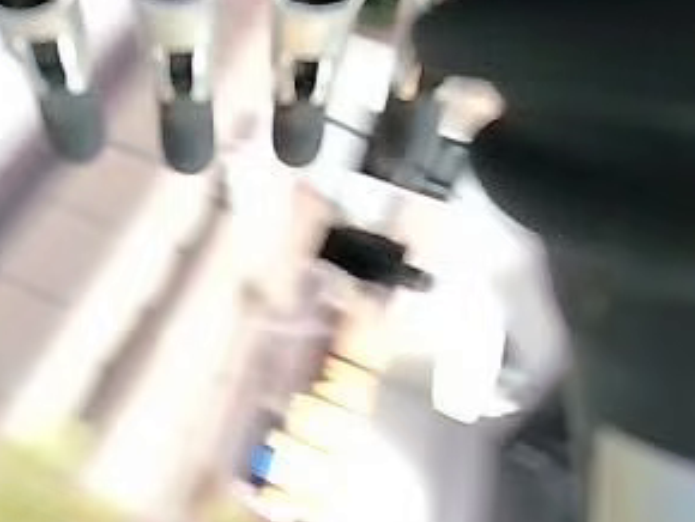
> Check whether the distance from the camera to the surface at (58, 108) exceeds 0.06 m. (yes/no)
yes
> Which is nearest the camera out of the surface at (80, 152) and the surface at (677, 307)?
the surface at (677, 307)
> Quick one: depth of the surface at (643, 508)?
around 0.070 m
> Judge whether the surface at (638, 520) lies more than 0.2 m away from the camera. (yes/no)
no
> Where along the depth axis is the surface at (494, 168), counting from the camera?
around 0.067 m
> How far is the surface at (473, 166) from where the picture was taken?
around 0.071 m
